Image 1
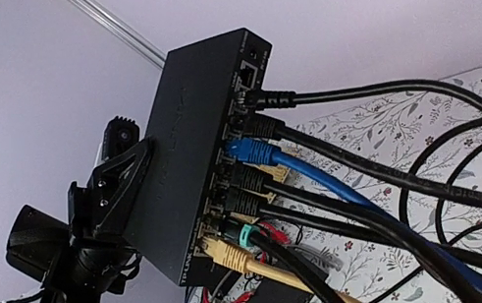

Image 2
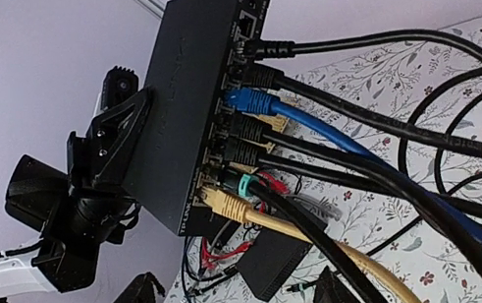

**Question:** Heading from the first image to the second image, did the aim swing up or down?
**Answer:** down

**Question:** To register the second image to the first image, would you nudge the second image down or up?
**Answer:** down

